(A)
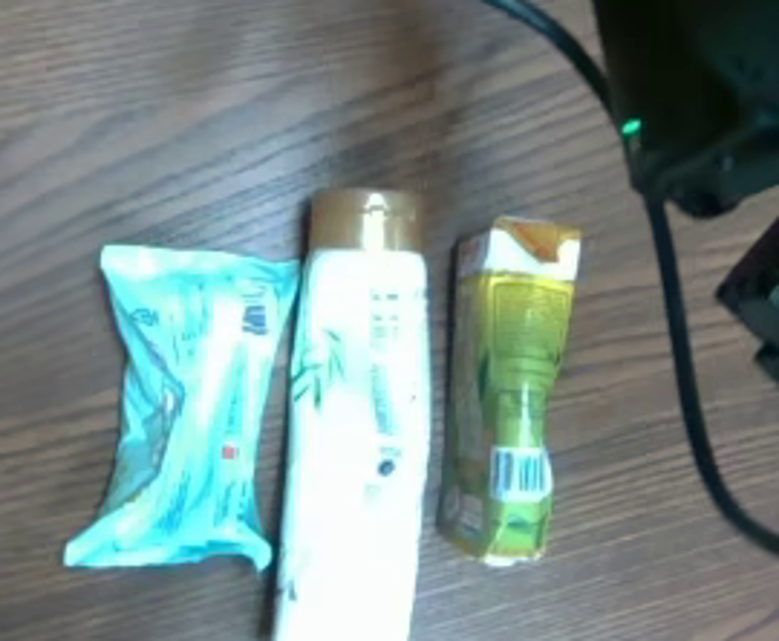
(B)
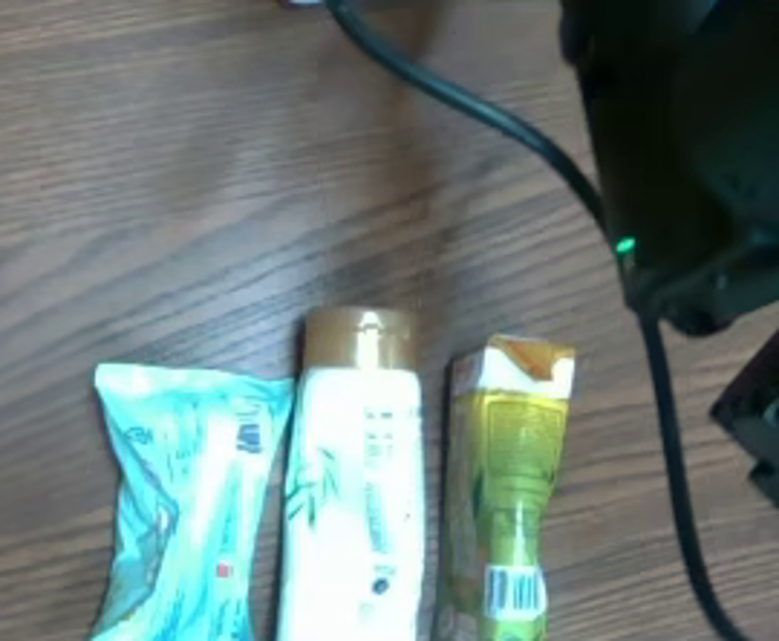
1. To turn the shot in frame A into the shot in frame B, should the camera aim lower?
No.
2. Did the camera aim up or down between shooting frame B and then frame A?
Down.
